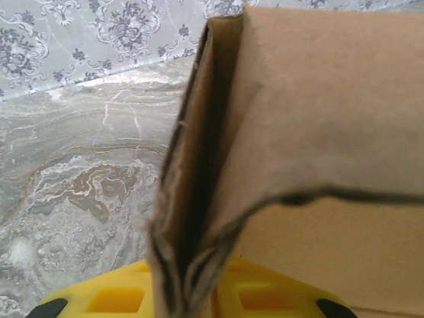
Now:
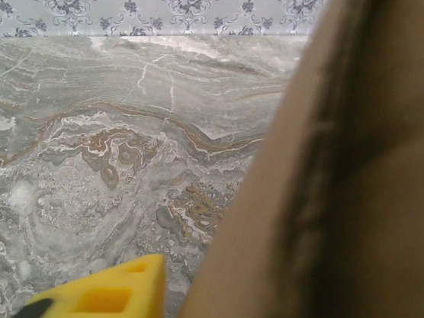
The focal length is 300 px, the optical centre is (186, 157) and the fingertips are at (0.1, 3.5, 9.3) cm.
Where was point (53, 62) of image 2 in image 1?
[19, 122]
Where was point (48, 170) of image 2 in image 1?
[40, 221]
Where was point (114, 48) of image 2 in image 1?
[73, 96]
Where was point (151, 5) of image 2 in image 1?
[97, 50]
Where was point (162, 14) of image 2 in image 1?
[109, 56]
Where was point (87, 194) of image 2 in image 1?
[83, 232]
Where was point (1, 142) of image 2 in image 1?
out of view
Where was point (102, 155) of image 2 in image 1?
[88, 194]
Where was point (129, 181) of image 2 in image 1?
[118, 211]
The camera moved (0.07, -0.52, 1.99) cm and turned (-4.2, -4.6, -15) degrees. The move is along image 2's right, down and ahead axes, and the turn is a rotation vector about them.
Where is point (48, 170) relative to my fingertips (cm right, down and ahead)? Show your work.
Same point in image 1: (40, 221)
Lens distortion: small
Corrected for the turn = (40, 221) rotated by (4.2, 4.6, 15) degrees = (61, 162)
Shift in x = 61 − 48 = 13 px
Pixels from centre = 61 − 186 = -125 px
Depth = (focal length × move right − pixels from centre × move ahead) / shift = (300 × 0.07 − (-125) × 1.99) / 13 = (21 − (-248.75)) / 13 = 269.75 / 13 = 20.8 cm
Right of the camera = (x − centre x) × depth / focal length = (48 − 186) × 20.8 / 300 = -9.6 cm
Down from the camera = (y − centre y) × depth / focal length = (170 − 157) × 20.8 / 300 = 0.9 cm
From the fingertips = (right, down, depth) − fingertips = (-9.6, 0.9, 20.8) − (0.1, 3.5, 9.3) = (-9.7, -2.6, 11.5) cm
If I closed now, would that point be between the fingertips? no
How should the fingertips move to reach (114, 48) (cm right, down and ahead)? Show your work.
Same point in image 1: (73, 96)
Lens distortion: small
Corrected for the turn = (73, 96) rotated by (4.2, 4.6, 15) degrees = (120, 51)
Shift in x = 120 − 114 = 6 px, too small to triangulate
Depth ≈ 27.4 cm
Right of the camera = (x − centre x) × depth / focal length = (114 − 186) × 27.4 / 300 = -6.6 cm
Down from the camera = (y − centre y) × depth / focal length = (48 − 157) × 27.4 / 300 = -10.0 cm
From the fingertips = (right, down, depth) − fingertips = (-6.6, -10.0, 27.4) − (0.1, 3.5, 9.3) = (-6.7, -13.5, 18.1) cm
If I closed now, would that point be between the fingertips? no
